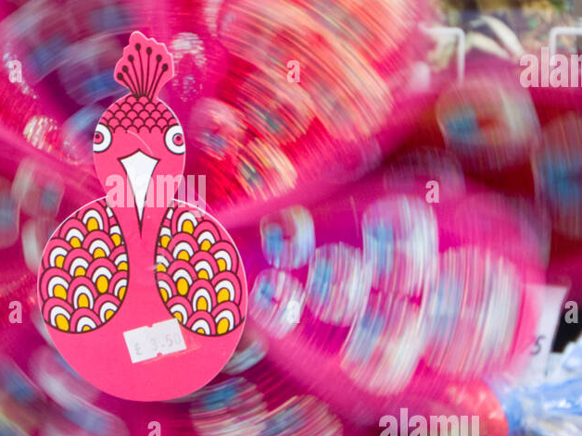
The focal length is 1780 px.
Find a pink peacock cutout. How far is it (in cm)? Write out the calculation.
Position in the image: (142, 255)
Edge pixels: (134, 31), (147, 400)
Size in the image = √((147 - 134)² + (400 - 31)²) = 369 px
Actual size ≈ 17.6 cm
Depth = focal length × actual size / size in the image = 1780 × 17.6 / 369 = 84.9 cm
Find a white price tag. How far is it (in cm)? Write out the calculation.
Position in the image: (544, 331)
Edge pixels: (532, 381), (555, 285)
Size in the image = √((555 - 532)² + (381 - 285)²) = 99 px
Actual size ≈ 5.9 cm
Depth = focal length × actual size / size in the image = 1780 × 5.9 / 99 = 106.1 cm
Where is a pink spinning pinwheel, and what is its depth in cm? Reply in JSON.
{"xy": [180, 231], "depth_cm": 84.7}
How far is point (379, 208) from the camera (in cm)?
84.1
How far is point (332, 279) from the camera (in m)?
0.848
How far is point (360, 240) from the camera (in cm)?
84.3
